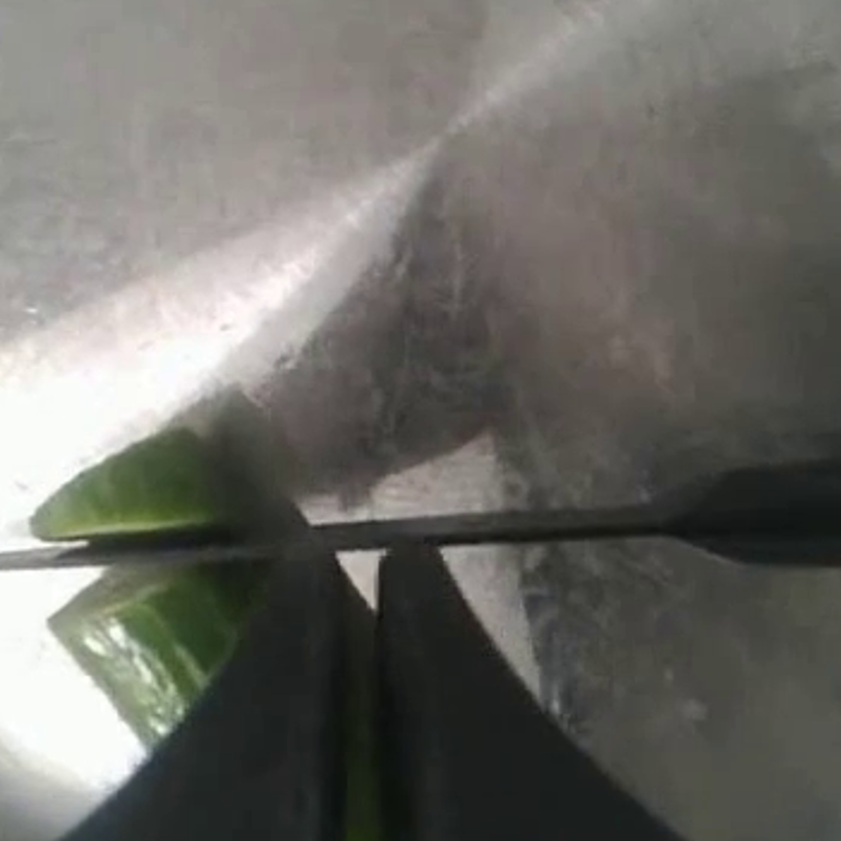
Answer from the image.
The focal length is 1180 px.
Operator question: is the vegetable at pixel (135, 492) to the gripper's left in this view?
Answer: Yes.
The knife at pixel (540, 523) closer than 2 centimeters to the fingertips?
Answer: No.
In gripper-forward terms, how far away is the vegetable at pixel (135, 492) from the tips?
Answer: 2.2 centimeters.
